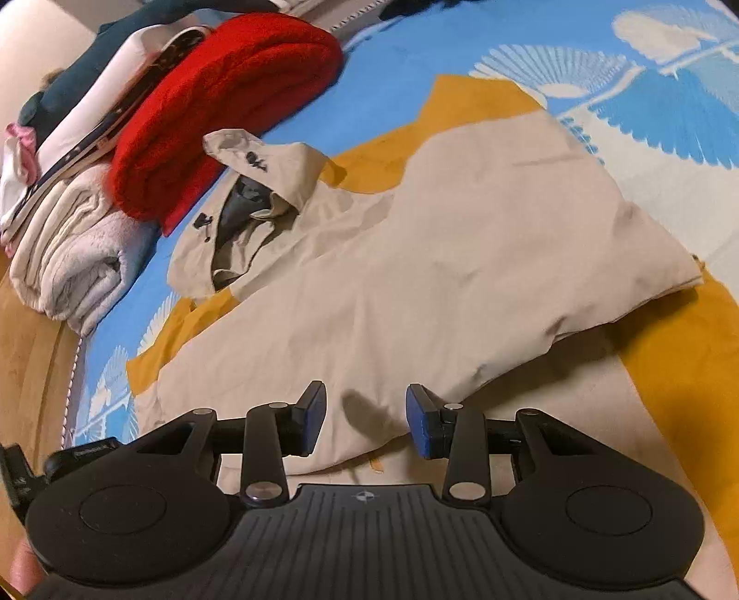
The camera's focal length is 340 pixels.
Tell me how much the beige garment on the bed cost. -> Can't tell from the photo.
Does the camera see the hood seen at (259, 194) from a shorter distance than pixel (615, 482)? Return a boolean. -> false
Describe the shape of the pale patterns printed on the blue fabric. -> Fan-like, similar to scallop shells.
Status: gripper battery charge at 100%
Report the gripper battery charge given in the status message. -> 100%
the depth at the red knit seen at (222, 106) in cm? Number only. -> 54.3
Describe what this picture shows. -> A black two-fingered gripper is over a beige and mustard garment spread on a blue patterned cloth, with a pile of folded textiles at the upper left.
